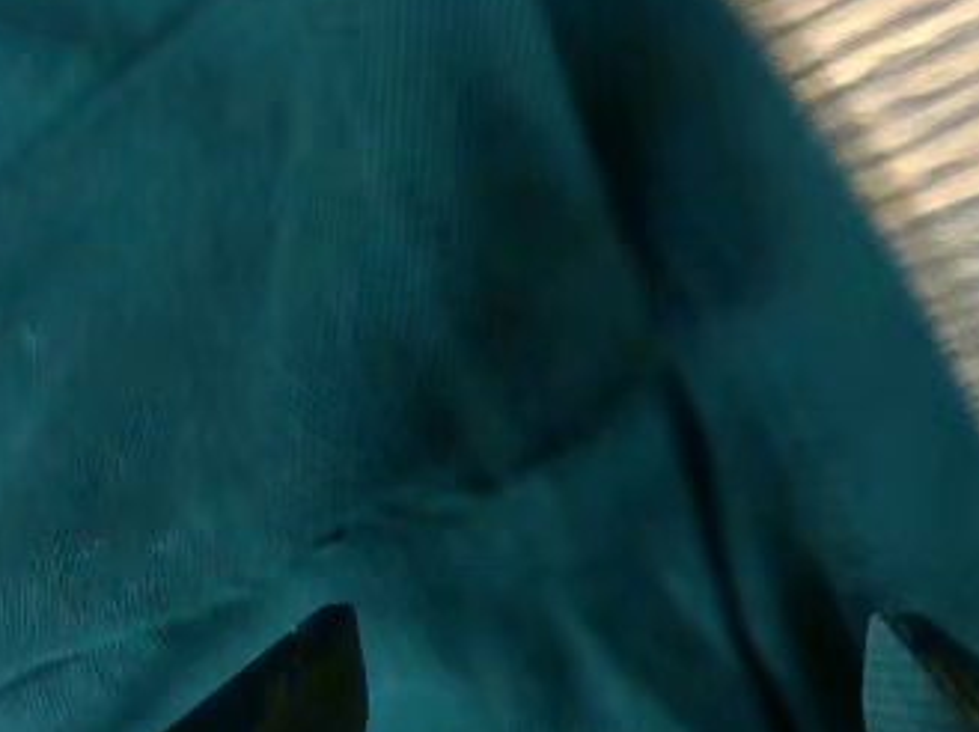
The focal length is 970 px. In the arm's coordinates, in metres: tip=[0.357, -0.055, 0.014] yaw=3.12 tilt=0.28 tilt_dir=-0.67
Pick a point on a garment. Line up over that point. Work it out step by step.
Garment: at (299, 272)
Going straight down, the gripper lands at: (682, 535)
Offset right in the image ≈ -0.051 m
Offset up in the image ≈ 0.030 m
Image right, in the arm's axes = (cos(yaw), sin(yaw)) = (cos(3.12), sin(3.12)) = (-1.000, 0.022)
Image up, in the arm's axes = (-sin(yaw), cos(yaw)) = (-0.022, -1.000)
Move = offset right × image right + offset up × image up = -0.051 × (-1.000, 0.022) + 0.030 × (-0.022, -1.000) = (0.050, -0.031) m
Target = tip + move = (0.357, -0.055) + (0.050, -0.031) = (0.407, -0.086) m
Length of the move = √(0.050² + (-0.031)²) = 0.059 m
Lined up before the move (within 0.02 m)? 0.059 ≥ 0.02, so no
